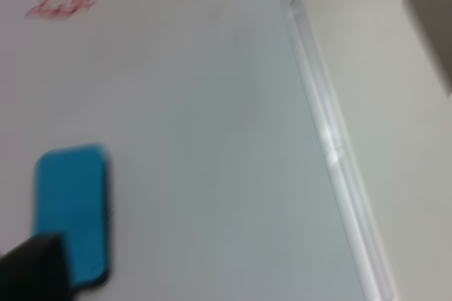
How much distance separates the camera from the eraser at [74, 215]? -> 39.9 cm
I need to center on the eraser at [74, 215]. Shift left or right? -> Left
